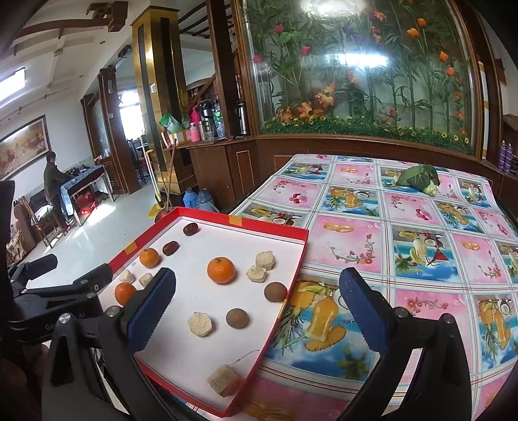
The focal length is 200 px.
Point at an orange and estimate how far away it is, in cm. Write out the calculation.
Location: (220, 268)
Edge pixels: (220, 256), (220, 283)
Apparent size = 283 - 256 = 27 px
Actual size ≈ 3.4 cm
Depth = focal length * actual size / apparent size = 200 * 3.4 / 27 = 25.2 cm
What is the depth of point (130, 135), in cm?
353.5
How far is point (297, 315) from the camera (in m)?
0.200
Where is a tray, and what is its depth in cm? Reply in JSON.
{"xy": [178, 360], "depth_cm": 15.2}
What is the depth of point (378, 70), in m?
0.877
